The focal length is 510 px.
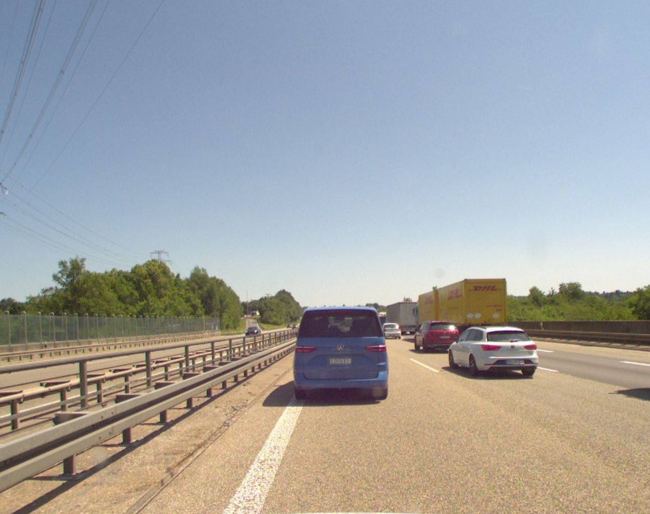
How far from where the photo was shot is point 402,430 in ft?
23.0

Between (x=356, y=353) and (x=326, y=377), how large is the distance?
741mm

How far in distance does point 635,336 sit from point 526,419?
22.7 m

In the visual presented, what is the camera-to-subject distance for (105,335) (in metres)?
53.1

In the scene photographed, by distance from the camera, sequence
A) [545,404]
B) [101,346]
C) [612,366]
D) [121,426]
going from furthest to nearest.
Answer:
1. [101,346]
2. [612,366]
3. [545,404]
4. [121,426]

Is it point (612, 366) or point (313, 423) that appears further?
point (612, 366)

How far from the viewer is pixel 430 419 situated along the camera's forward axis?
7701mm

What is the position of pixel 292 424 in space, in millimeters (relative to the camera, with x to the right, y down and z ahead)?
(-491, 2523, 7532)

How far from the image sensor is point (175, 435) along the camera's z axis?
6527mm

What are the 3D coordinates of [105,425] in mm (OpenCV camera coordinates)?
(-2125, 1617, 4822)

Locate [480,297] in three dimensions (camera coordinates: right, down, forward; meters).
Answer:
(9.24, 2.43, 30.14)

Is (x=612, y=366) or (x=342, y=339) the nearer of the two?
(x=342, y=339)

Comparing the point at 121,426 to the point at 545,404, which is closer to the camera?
the point at 121,426

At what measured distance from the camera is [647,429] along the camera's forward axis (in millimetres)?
6754

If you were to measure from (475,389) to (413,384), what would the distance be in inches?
62.6

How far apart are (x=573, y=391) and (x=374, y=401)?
15.1 ft

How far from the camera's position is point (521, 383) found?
1238 centimetres

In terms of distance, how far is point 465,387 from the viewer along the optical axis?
11.7 metres

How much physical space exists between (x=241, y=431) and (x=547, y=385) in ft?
26.2

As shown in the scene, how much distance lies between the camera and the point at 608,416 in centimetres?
776

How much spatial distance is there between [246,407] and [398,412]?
275 cm

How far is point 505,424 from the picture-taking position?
7258 millimetres

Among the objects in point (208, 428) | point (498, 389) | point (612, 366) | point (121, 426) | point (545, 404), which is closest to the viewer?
point (121, 426)
